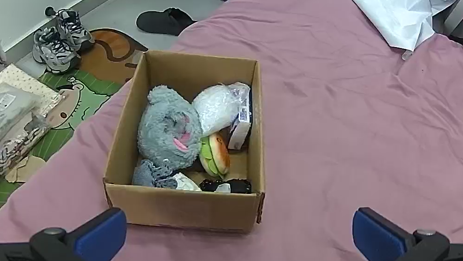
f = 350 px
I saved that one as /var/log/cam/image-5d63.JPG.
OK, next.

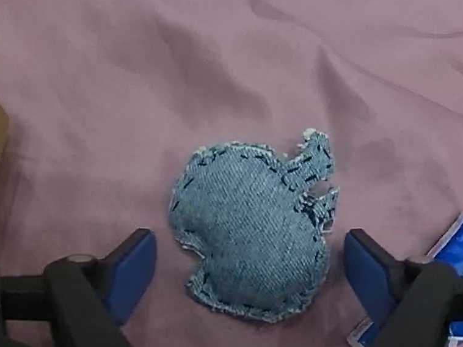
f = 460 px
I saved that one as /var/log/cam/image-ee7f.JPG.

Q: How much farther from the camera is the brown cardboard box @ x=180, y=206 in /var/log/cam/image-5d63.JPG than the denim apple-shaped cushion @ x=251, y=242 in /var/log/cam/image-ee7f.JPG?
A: 186 mm
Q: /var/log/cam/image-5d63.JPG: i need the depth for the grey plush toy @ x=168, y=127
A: about 408 mm
